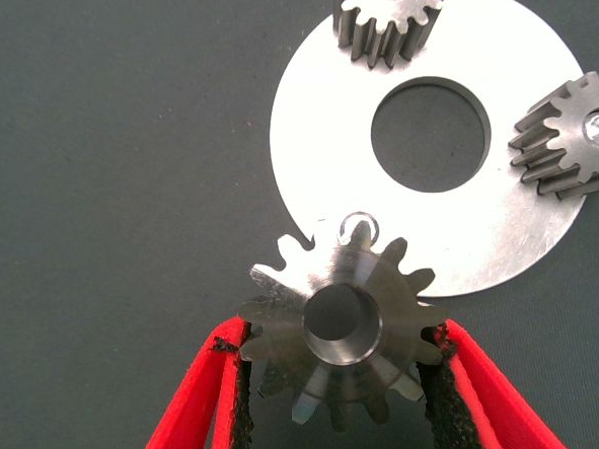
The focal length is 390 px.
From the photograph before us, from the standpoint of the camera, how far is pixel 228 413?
0.222 feet

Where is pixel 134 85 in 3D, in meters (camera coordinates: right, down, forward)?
(-0.081, -0.068, 0.190)

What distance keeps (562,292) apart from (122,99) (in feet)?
0.736

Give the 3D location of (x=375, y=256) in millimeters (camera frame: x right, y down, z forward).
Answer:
(15, 6, 78)

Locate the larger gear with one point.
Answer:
[343, 325]

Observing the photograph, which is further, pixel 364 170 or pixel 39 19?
pixel 39 19

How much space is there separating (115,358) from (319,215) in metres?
0.118

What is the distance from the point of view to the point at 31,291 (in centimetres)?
18.8

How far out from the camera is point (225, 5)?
0.622 feet

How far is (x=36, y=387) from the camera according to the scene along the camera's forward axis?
0.610 feet

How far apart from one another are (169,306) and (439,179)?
0.137 metres

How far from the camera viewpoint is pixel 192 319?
18.1 cm

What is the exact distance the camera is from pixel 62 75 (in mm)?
193

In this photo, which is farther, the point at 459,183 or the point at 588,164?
the point at 459,183

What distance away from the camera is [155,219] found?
0.606 ft

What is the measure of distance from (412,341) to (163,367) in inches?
5.60

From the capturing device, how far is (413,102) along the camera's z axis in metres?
0.178

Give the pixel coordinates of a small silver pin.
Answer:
(360, 226)

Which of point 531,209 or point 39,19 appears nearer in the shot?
point 531,209
